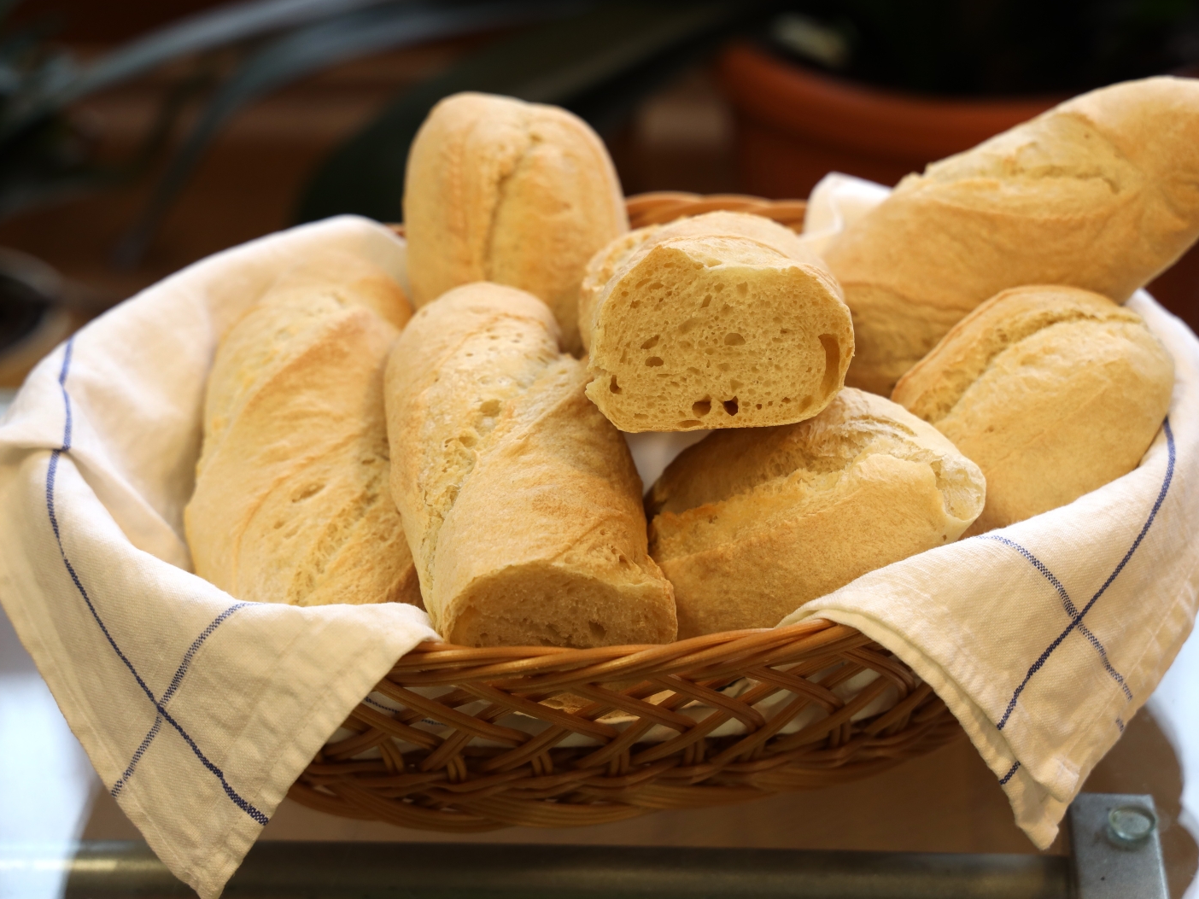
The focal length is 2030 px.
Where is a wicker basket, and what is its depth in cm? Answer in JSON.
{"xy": [622, 709], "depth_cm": 48.1}
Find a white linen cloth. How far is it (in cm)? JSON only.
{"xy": [1057, 586], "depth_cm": 50.3}
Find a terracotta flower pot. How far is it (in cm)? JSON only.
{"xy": [846, 124], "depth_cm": 94.4}
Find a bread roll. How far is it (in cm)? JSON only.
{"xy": [1046, 214], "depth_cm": 59.8}
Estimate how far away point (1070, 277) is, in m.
0.602
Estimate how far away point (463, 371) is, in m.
0.561
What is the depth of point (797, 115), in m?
0.968
